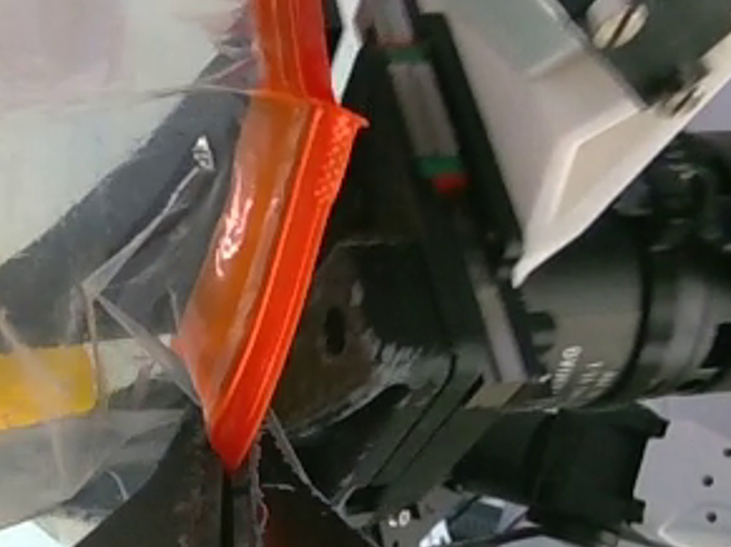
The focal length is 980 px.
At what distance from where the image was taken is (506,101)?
0.166 m

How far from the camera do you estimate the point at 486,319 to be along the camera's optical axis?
0.543ft

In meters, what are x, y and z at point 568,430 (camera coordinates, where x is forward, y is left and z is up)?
(0.592, -0.117, -0.092)

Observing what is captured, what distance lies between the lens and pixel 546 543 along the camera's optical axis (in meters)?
0.788

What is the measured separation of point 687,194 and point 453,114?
54 millimetres

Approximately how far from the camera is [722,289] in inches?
7.83

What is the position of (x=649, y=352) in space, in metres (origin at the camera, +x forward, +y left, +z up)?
(0.197, -0.054, -0.015)

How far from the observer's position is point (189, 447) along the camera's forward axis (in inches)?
4.73

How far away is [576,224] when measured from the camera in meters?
0.170

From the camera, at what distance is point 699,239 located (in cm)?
19.7

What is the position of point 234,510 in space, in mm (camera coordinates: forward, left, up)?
(103, 14, -25)

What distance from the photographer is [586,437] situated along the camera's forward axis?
0.582 metres

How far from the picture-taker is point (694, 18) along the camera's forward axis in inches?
5.49

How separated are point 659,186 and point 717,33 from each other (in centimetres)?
5.9
